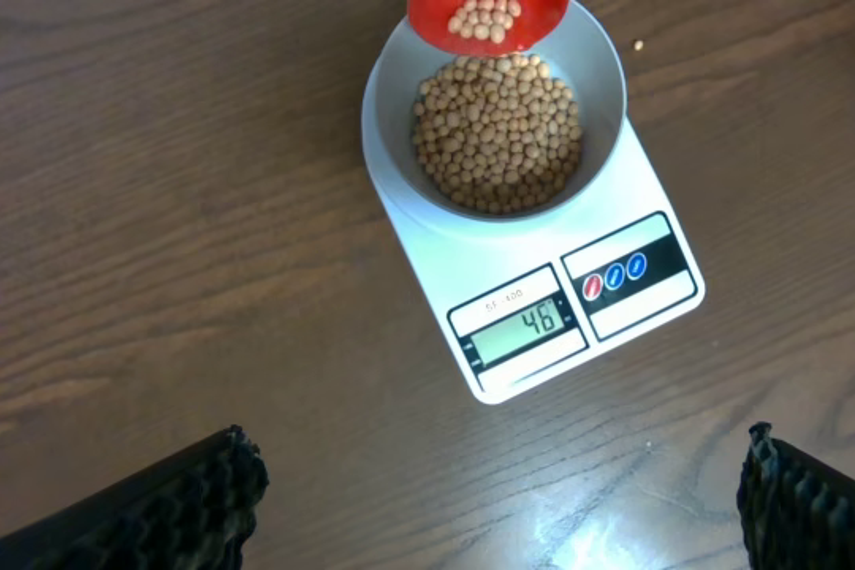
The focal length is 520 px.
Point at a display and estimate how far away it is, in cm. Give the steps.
Position in the image: (531, 325)
Edges: (477, 350), (558, 312)
Span in pixels = √((558 − 477)² + (350 − 312)²) = 89 px
Real span ≈ 5.1 cm
Depth = focal length × real span / span in pixels = 520 × 5.1 / 89 = 29.8 cm
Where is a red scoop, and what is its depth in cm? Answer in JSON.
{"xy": [455, 45], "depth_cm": 21.6}
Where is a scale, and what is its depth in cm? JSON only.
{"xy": [550, 284], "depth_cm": 29.9}
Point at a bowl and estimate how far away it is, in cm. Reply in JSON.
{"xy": [577, 53], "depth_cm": 26.5}
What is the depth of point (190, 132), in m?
0.32
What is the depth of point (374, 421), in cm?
31.2
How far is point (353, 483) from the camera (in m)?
0.31
